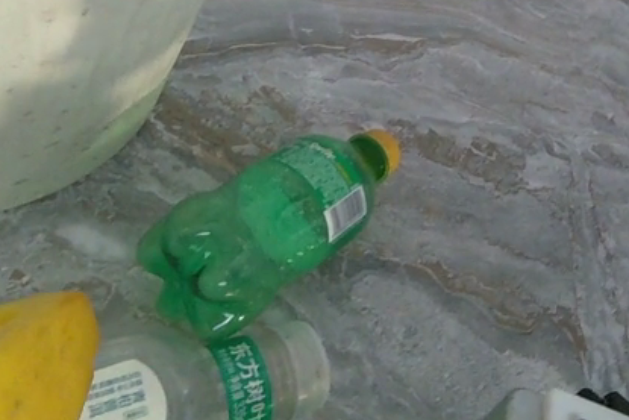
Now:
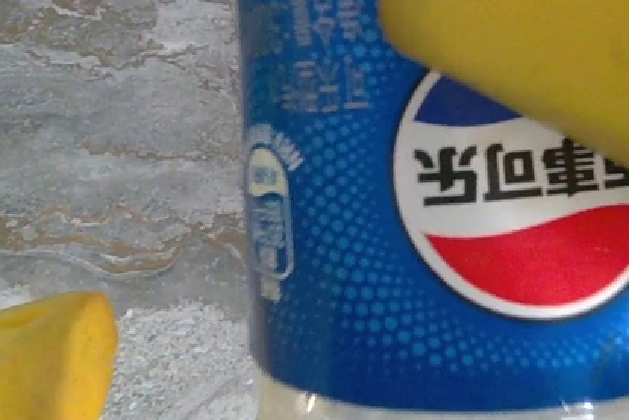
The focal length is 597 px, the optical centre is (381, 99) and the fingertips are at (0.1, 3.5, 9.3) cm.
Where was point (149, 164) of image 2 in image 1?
[520, 260]
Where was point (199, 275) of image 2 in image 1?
[547, 343]
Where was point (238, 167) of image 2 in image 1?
[572, 277]
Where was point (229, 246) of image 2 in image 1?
[566, 330]
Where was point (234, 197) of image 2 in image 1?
[569, 297]
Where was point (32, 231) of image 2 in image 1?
[460, 283]
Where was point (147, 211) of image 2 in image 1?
[518, 290]
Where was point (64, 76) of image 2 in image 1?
[476, 192]
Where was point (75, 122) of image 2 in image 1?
[481, 222]
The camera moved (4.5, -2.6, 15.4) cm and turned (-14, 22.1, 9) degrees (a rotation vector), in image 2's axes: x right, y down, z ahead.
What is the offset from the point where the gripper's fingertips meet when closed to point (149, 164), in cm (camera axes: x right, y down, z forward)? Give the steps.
Same point in image 1: (520, 260)
Lens distortion: small
Without the rotation = (520, 260) rotated by (14, -22.1, -9) degrees = (297, 103)
Parallax in x = 297 - 149 = 148 px
Pixels from centre = 297 - 381 = -84 px
Depth = (focal length * move right - pixels from centre * move ahead) / parallax = (597 * 4.5 - (-84) * 15.4) / 148 = (2686.5 - (-1293.6)) / 148 = 3980.1 / 148 = 26.9 cm
Right of the camera = (x - centre x) * depth / focal length = (149 - 381) * 26.9 / 597 = -10.5 cm
Down from the camera = (y - centre y) * depth / focal length = (164 - 99) * 26.9 / 597 = 2.9 cm
From the fingertips = (right, down, depth) - fingertips = (-10.5, 2.9, 26.9) - (0.1, 3.5, 9.3) = (-10.6, -0.6, 17.6) cm
Would closing now pinch that exact spot? no
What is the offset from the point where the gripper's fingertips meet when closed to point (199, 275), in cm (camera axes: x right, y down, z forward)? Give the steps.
Same point in image 1: (547, 343)
Lens distortion: small
Without the rotation = (547, 343) rotated by (14, -22.1, -9) degrees = (331, 170)
Parallax in x = 331 - 199 = 132 px
Pixels from centre = 331 - 381 = -50 px
Depth = (focal length * move right - pixels from centre * move ahead) / parallax = (597 * 4.5 - (-50) * 15.4) / 132 = (2686.5 - (-770)) / 132 = 3456.5 / 132 = 26.2 cm
Right of the camera = (x - centre x) * depth / focal length = (199 - 381) * 26.2 / 597 = -8.0 cm
Down from the camera = (y - centre y) * depth / focal length = (275 - 99) * 26.2 / 597 = 7.7 cm
From the fingertips = (right, down, depth) - fingertips = (-8.0, 7.7, 26.2) - (0.1, 3.5, 9.3) = (-8.1, 4.2, 16.9) cm
Would closing now pinch that exact spot? no
